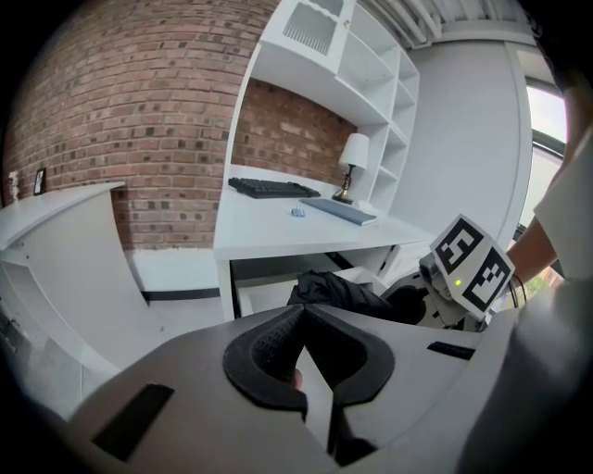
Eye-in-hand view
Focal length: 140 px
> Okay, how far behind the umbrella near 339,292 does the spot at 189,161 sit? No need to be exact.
366 mm
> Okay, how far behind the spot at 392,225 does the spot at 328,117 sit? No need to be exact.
201 mm
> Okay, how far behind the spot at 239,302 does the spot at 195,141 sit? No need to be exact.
270 mm
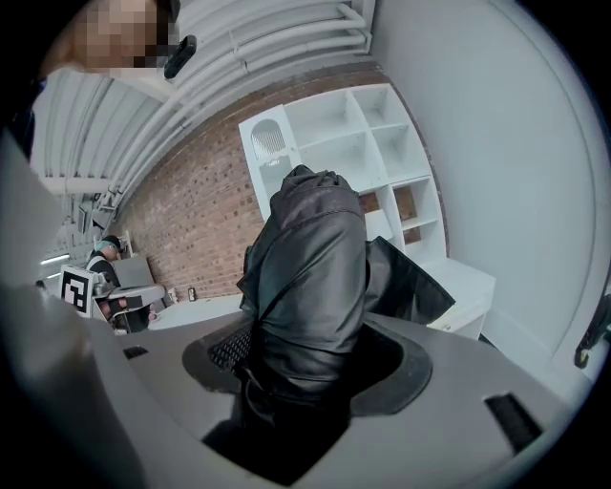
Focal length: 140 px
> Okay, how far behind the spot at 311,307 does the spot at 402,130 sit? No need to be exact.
566 mm
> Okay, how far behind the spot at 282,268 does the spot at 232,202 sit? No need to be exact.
1054 mm
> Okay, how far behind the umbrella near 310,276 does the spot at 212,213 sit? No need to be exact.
1107 mm
